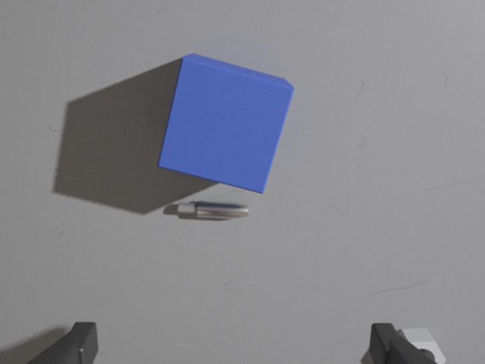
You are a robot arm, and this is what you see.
(1) how far till the fingertips are even with the nut located at (424, 342)
Report lengths in inches.
Solution: 3.7
(2) how far till the fingertips are even with the block located at (224, 123)
Report lengths in inches.
Solution: 2.4
(3) how far till the fingertips are even with the plug located at (215, 209)
Report lengths in inches.
Solution: 4.0
(4) how far till the fingertips are even with the spot at (13, 358)
Report lengths in inches.
Solution: 4.3
